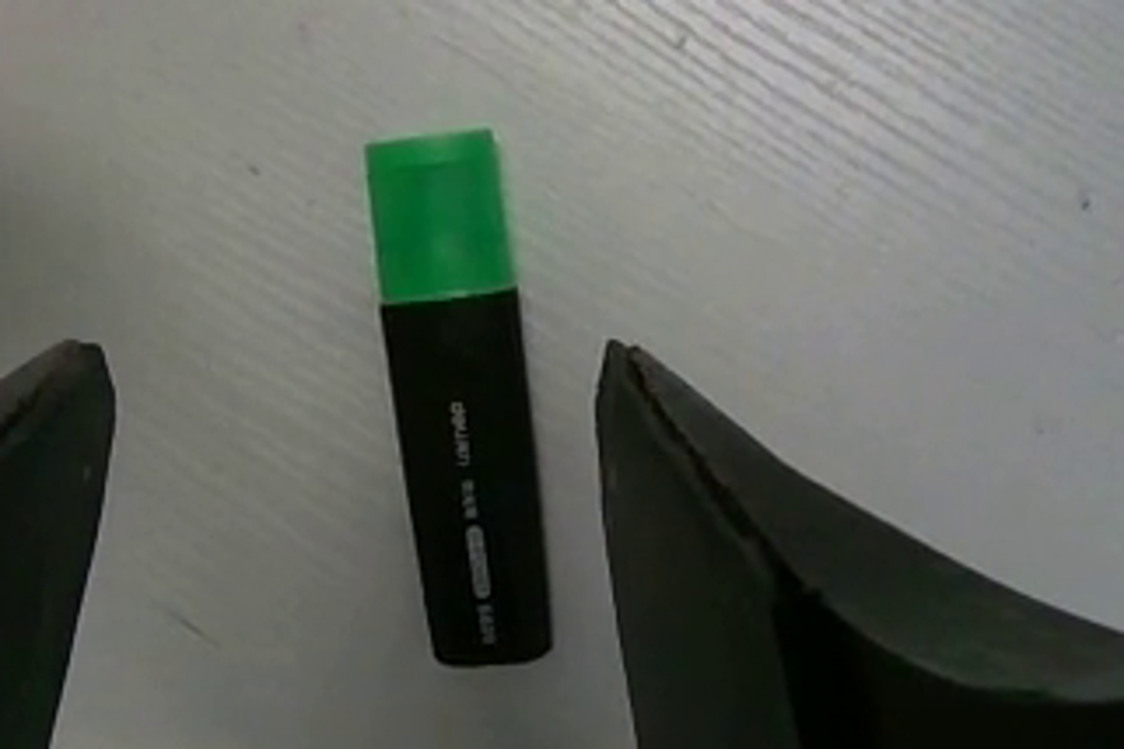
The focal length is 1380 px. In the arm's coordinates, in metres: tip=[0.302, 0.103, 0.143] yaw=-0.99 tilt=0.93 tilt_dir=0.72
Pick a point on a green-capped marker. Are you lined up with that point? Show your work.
Green-capped marker: at (435, 187)
Going straight down, the gripper lands at: (491, 328)
Gap right in the image ≈ -0.011 m
Gap up in the image ≈ 0.027 m
Image right, in the arm's axes = (cos(yaw), sin(yaw)) = (cos(-0.99), sin(-0.99)) = (0.549, -0.836)
Image up, in the arm's axes = (-sin(yaw), cos(yaw)) = (0.836, 0.549)
Move = gap right × image right + gap up × image up = -0.011 × (0.549, -0.836) + 0.027 × (0.836, 0.549) = (0.017, 0.024) m
Target = tip + move = (0.302, 0.103) + (0.017, 0.024) = (0.319, 0.127) m
Distance to move = √(0.017² + 0.024²) = 0.029 m
Lined up (within 0.02 m)? 0.029 ≥ 0.02, so no
